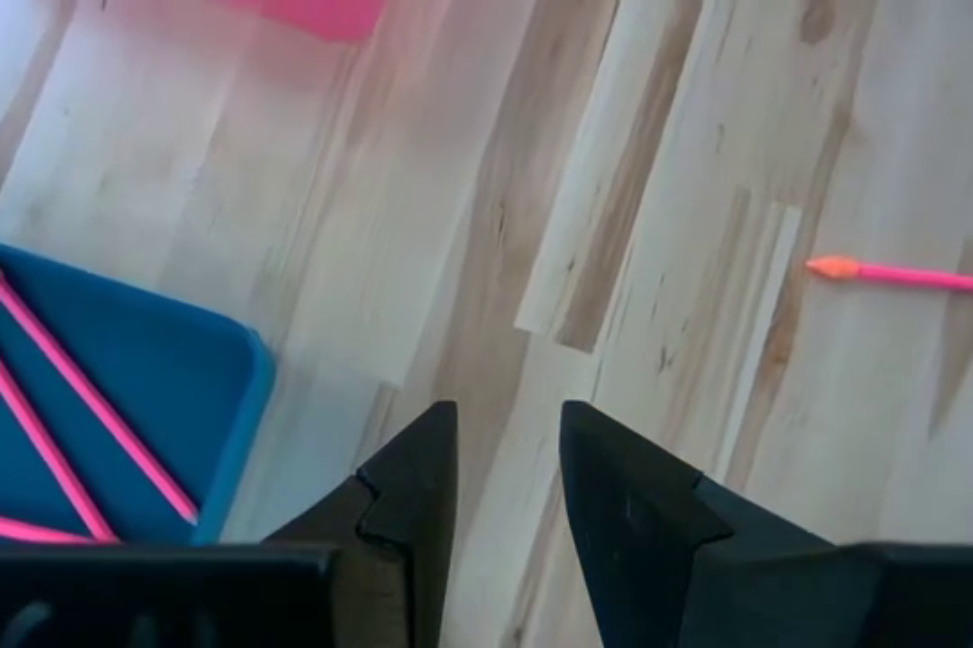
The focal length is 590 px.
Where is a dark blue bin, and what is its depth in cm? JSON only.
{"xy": [179, 366], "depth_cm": 29.1}
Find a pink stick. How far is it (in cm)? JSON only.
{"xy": [139, 452], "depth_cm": 28.4}
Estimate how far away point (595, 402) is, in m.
0.306
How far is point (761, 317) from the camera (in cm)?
31.4
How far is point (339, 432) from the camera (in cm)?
29.6
